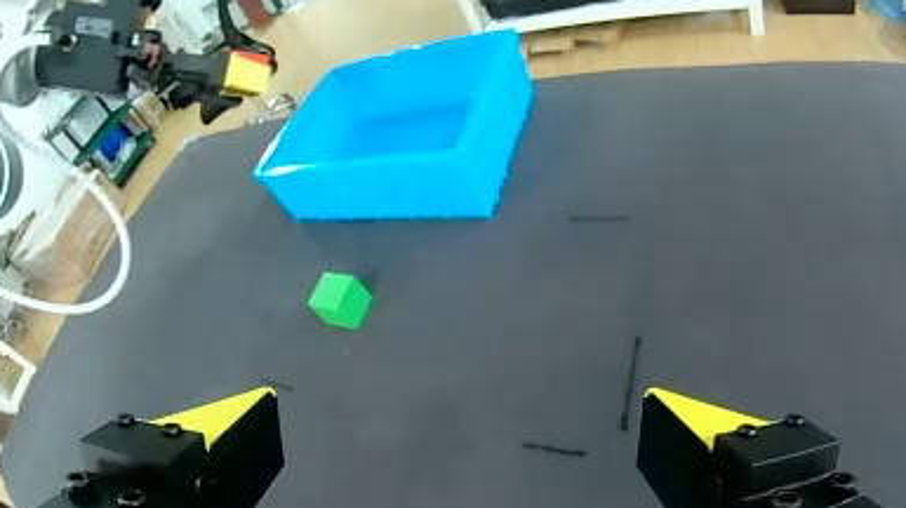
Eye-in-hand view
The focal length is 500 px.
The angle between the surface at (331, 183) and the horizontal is 87 degrees.
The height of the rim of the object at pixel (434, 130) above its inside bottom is 3 inches.
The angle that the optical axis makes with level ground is 45 degrees.
